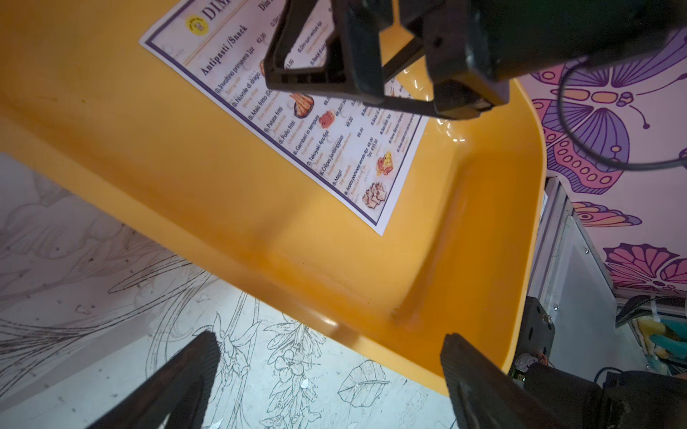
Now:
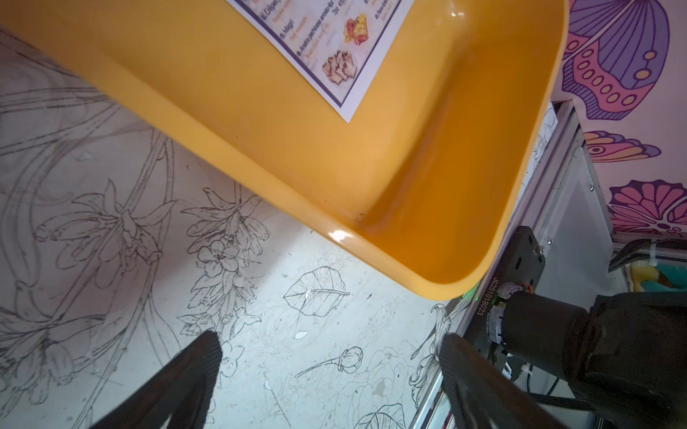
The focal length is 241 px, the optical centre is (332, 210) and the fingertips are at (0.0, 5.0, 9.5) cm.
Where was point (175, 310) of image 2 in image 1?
[258, 415]
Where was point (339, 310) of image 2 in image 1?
[382, 398]
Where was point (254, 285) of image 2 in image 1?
[315, 385]
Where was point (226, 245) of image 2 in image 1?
[295, 352]
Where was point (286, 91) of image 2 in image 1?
[337, 222]
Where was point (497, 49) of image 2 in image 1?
[492, 165]
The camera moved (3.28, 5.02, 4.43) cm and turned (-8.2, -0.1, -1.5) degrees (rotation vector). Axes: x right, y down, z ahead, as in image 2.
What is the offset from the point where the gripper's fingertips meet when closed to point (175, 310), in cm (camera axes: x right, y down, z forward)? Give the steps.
Match in image 1: (258, 415)
Lens distortion: small
With the camera's turn undone = (258, 415) rotated by (8.2, 0.1, 1.5) degrees = (261, 360)
Parallax in x = 261 - 175 = 86 px
Pixels from centre = 261 - 332 = -71 px
Depth = (focal length · move right - pixels from centre · move ahead) / parallax = (241 · 3.28 - (-71) · 4.43) / 86 = (790.48 - (-314.53)) / 86 = 1105.01 / 86 = 12.8 cm
Right of the camera ≈ -8.3 cm
Down from the camera ≈ 5.0 cm
Offset = (right, down, depth) - fingertips = (-8.3, 5.0, 12.8) - (0.0, 5.0, 9.5) = (-8.3, 0.0, 3.3) cm
Is that point where the fingertips would close? no
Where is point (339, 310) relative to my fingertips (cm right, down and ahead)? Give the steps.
Match in image 1: (382, 398)
Lens distortion: small, but non-square pixels can throw off triangulation
Depth ≈ 17.6 cm
Right of the camera ≈ 0.5 cm
Down from the camera ≈ 6.8 cm
Offset = (right, down, depth) - fingertips = (0.5, 6.8, 17.6) - (0.0, 5.0, 9.5) = (0.5, 1.8, 8.1) cm
Is that point where the fingertips would close? no
